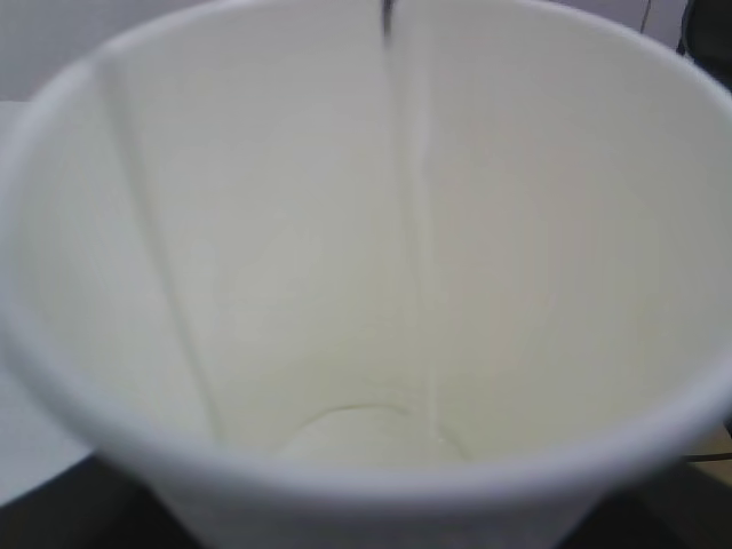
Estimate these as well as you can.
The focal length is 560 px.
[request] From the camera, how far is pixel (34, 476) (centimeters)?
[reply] 24.1 cm
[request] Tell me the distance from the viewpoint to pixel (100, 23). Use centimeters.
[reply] 58.0 cm
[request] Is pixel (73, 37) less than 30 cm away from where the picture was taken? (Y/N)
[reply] N
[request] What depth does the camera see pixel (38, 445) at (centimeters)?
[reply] 25.3 cm
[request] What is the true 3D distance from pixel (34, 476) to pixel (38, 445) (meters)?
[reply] 0.015 m
